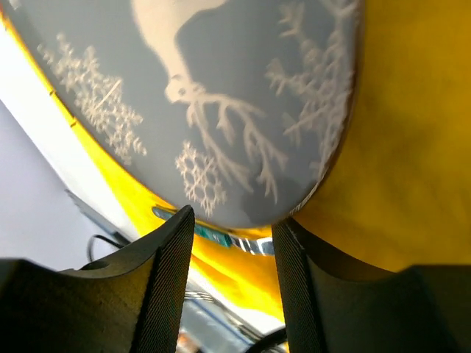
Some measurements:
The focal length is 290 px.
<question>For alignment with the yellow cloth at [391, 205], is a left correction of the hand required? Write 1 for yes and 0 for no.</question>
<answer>0</answer>
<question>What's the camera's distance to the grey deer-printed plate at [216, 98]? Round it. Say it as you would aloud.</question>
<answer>twelve centimetres</answer>
